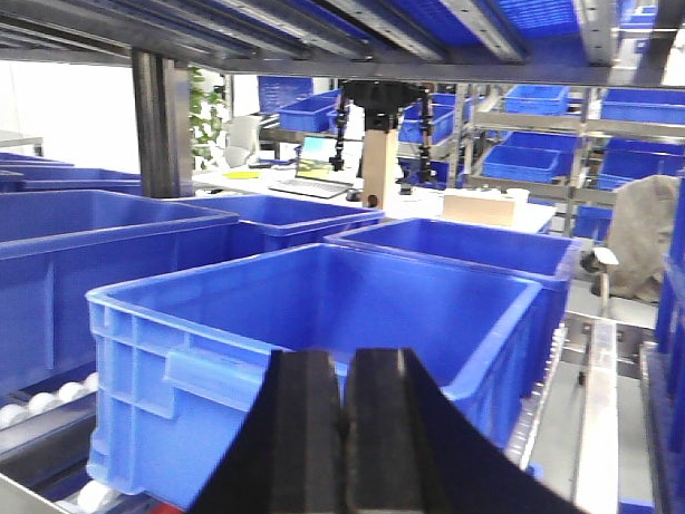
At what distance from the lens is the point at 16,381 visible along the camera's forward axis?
0.600 meters

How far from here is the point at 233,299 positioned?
0.606m

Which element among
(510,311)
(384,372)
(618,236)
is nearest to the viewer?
(384,372)

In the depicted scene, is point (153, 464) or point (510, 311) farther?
point (510, 311)

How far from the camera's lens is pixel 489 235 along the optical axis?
1099 millimetres

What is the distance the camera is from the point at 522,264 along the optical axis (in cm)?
107.0

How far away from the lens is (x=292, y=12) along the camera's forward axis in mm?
829

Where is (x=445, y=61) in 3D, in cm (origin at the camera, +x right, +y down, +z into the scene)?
(19.1, -36.3, 101.7)

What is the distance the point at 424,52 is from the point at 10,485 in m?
0.857

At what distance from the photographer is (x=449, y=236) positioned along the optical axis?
113.9 centimetres

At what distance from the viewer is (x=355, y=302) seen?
0.780 metres

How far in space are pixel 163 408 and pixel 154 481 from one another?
7.1cm

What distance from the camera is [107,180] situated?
144.2cm

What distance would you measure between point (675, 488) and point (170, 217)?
77.0 cm

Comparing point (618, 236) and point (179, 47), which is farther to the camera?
point (618, 236)

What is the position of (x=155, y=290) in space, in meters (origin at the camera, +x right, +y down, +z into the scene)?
(-0.168, 0.030, 0.499)

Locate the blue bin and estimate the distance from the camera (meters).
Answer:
(316, 310), 0.786 meters

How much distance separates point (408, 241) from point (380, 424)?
3.351 ft
